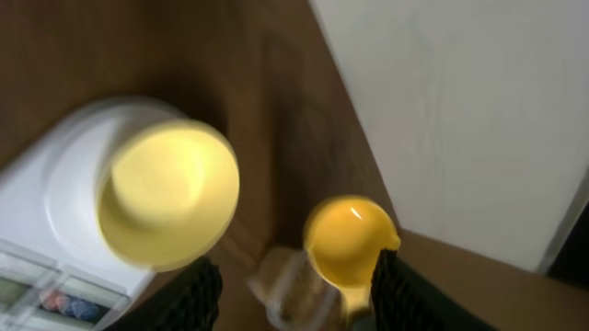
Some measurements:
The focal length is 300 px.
Measured sideways from the fingers, the position of the yellow measuring spoon at pixel column 351, row 231 is 4.1 cm right.
From the fingertips, the distance to the scale at pixel column 70, row 286 comes to 25.8 cm.
The forward distance from the fingertips along the gripper's pointing direction to the yellow measuring spoon at pixel column 351, row 231 is 10.7 cm.
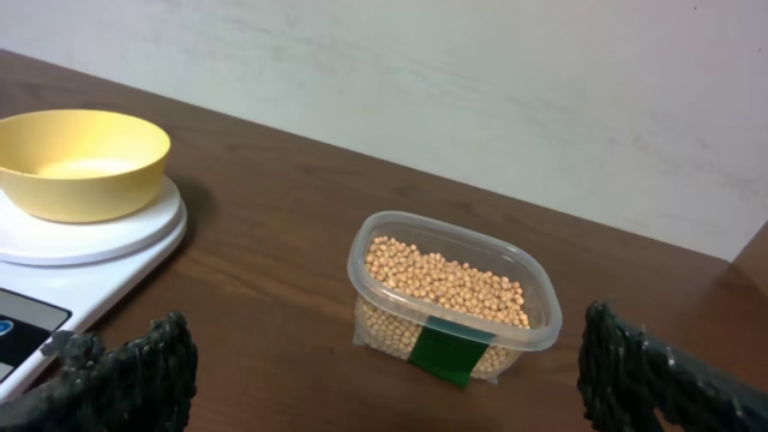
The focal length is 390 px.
Measured sideways from the fingers, the position of the bowl at pixel column 84, row 156 is 25.4 cm left.
From the fingertips, the distance to the scale at pixel column 73, row 264 comes to 27.0 cm.
The forward distance from the fingertips along the gripper's pointing direction to the bowl at pixel column 84, row 156 is 24.6 cm.
